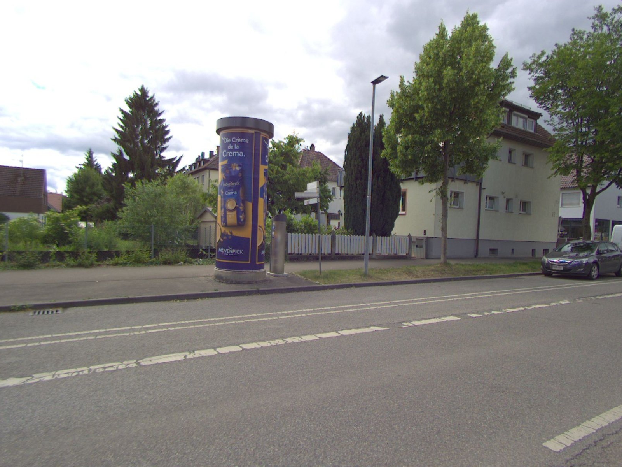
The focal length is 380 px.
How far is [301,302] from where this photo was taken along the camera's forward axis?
7885 mm

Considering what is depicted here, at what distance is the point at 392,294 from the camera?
30.5 ft

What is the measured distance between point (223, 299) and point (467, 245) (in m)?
17.4

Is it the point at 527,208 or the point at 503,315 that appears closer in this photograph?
the point at 503,315

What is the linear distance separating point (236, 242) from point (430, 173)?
9.47m

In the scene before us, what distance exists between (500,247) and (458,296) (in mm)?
16350

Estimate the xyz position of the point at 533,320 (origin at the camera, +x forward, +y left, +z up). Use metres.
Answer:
(6.87, -3.89, -1.46)

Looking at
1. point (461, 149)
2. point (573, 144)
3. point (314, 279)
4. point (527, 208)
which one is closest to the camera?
point (314, 279)

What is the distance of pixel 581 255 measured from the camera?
15.3 meters

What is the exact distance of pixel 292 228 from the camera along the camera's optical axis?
631 inches

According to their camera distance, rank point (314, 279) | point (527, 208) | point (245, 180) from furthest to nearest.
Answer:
point (527, 208) > point (314, 279) > point (245, 180)

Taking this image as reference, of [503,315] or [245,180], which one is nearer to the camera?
[503,315]

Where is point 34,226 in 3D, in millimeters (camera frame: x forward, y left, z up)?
(17974, 13407, 316)

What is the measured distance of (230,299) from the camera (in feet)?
26.0

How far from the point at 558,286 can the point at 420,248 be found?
8962 millimetres

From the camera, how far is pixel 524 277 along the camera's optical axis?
45.8 ft

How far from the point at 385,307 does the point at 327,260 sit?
7.49 metres

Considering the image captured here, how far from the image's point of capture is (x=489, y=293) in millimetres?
10021

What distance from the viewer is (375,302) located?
8.12 meters

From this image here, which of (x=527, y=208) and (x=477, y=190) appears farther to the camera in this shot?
(x=527, y=208)

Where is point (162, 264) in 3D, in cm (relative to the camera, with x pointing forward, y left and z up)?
(1178, 466, -92)

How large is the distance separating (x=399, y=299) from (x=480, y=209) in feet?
52.1

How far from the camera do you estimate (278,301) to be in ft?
25.8
